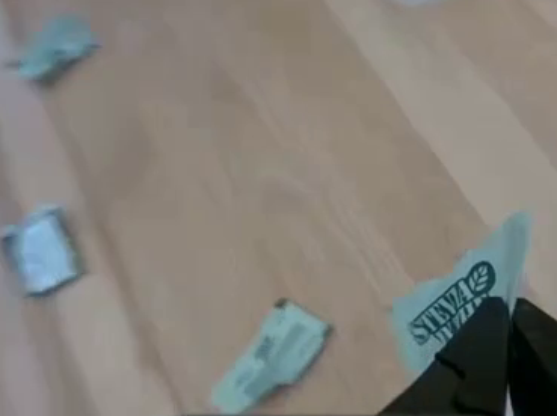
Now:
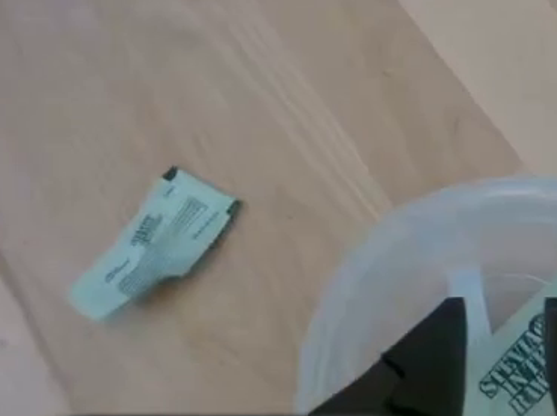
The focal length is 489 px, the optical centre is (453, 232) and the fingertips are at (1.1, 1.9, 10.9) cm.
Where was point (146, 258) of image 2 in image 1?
[265, 369]
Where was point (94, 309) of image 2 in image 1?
[228, 408]
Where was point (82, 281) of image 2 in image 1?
[219, 385]
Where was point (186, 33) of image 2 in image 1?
[293, 197]
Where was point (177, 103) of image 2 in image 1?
[286, 250]
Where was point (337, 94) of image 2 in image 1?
[401, 244]
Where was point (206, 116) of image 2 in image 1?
[307, 261]
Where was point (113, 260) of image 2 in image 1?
[242, 370]
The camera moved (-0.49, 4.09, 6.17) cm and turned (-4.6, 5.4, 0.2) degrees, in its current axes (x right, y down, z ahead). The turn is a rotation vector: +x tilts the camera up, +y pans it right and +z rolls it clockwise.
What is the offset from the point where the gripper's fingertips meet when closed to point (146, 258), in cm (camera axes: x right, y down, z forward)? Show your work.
Same point in image 1: (265, 369)
Lens distortion: small
Without the rotation = (265, 369) rotated by (4.6, -5.4, -0.2) degrees = (215, 333)
Disparity in y = 333 - 258 = 75 px
Pixels from centre = 333 - 232 = 101 px
Depth = (focal length · move down - pixels from centre · move ahead) / disparity = (489 · 4.09 - 101 · 6.17) / 75 = (2000.01 - 623.17) / 75 = 1376.84 / 75 = 18.4 cm
Right of the camera = (x - centre x) · depth / focal length = (146 - 453) · 18.4 / 489 = -11.6 cm
Down from the camera = (y - centre y) · depth / focal length = (258 - 232) · 18.4 / 489 = 1.0 cm
From the fingertips = (right, down, depth) - fingertips = (-11.6, 1.0, 18.4) - (1.1, 1.9, 10.9) = (-12.7, -0.9, 7.5) cm
Between the fingers? no
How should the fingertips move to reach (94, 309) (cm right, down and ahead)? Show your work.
Same point in image 1: (228, 408)
Lens distortion: small
Without the rotation = (228, 408) rotated by (4.6, -5.4, -0.2) degrees = (177, 373)
Disparity in x = 177 - 94 = 83 px
Pixels from centre = 177 - 453 = -276 px
Depth = (focal length · move right - pixels from centre · move ahead) / disparity = (489 · (-0.49) - (-276) · 6.17) / 83 = (-239.61 - (-1702.92)) / 83 = 1463.31 / 83 = 17.6 cm
Right of the camera ≈ -13.1 cm
Down from the camera ≈ 2.8 cm
From the fingertips = (right, down, depth) - fingertips = (-13.1, 2.8, 17.6) - (1.1, 1.9, 10.9) = (-14.2, 0.9, 6.7) cm
Between the fingers? no
